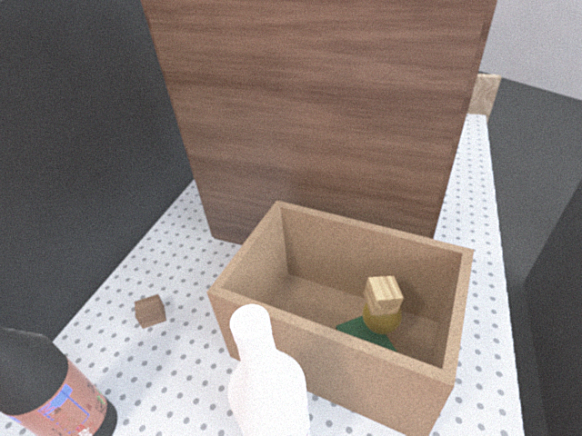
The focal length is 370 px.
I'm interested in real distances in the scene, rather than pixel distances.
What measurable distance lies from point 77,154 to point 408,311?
61.5 cm

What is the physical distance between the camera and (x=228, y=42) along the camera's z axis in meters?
0.483

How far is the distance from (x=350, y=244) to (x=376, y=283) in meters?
0.087

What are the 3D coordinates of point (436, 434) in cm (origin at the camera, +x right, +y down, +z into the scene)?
(19.1, 28.6, 48.1)

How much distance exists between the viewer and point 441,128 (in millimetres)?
452

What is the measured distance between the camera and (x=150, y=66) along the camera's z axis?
0.742 metres

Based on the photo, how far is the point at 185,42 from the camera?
1.660 feet

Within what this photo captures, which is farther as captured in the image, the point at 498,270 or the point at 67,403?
the point at 498,270

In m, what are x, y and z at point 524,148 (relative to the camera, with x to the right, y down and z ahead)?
(1.430, -0.427, 2.239)

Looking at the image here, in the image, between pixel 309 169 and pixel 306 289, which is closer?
pixel 309 169

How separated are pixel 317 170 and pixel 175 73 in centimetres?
25.8

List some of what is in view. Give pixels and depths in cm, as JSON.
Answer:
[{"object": "bottle", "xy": [265, 381], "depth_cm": 31.4}, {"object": "block", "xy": [150, 311], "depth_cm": 61.5}]

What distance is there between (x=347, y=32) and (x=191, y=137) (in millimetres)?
317

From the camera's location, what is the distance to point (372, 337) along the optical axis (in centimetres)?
54.7

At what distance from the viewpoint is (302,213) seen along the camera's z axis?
574mm

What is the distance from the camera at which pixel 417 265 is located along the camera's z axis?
1.765 feet

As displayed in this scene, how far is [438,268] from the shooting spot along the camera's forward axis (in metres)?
0.524

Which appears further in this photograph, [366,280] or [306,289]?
[306,289]
